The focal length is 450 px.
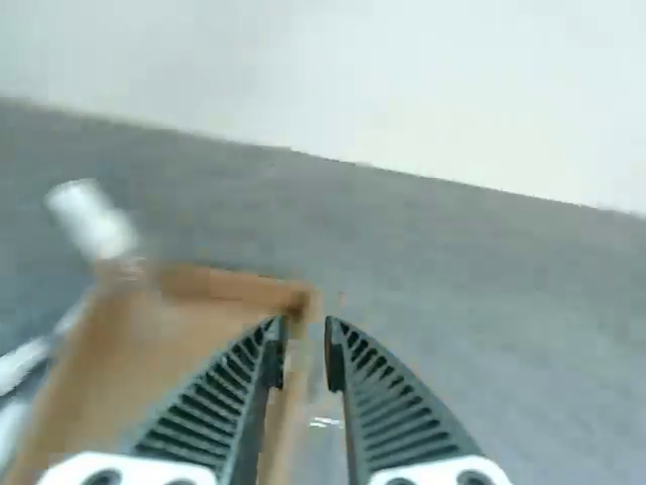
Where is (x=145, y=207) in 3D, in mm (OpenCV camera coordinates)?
(-161, -30, 388)

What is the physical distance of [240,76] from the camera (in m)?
0.370

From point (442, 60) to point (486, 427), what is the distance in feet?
0.868

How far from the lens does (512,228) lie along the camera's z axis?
1.331ft

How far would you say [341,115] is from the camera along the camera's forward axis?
38.7 centimetres

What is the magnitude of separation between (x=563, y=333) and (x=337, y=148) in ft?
0.806

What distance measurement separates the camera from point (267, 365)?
113 millimetres

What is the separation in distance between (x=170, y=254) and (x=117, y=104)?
0.157 m

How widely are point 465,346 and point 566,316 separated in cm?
9.1

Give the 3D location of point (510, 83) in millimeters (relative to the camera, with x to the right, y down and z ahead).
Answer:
(129, -117, 335)

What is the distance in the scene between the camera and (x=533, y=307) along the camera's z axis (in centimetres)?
37.1

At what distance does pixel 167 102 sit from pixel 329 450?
0.317 metres

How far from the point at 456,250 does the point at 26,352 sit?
0.332 metres

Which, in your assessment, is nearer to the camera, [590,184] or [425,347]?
[425,347]

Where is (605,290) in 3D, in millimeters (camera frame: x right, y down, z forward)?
(227, 40, 384)

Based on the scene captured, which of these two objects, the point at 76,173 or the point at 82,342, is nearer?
the point at 82,342

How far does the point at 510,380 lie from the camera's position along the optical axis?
34.2 cm

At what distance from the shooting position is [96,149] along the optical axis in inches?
16.29

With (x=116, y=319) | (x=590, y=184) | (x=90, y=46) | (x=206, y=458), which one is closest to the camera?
(x=206, y=458)

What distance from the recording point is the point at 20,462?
259 mm

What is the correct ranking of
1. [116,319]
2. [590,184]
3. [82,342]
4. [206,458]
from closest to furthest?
1. [206,458]
2. [82,342]
3. [116,319]
4. [590,184]

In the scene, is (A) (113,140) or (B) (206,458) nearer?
(B) (206,458)

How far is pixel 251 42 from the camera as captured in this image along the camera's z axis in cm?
34.3
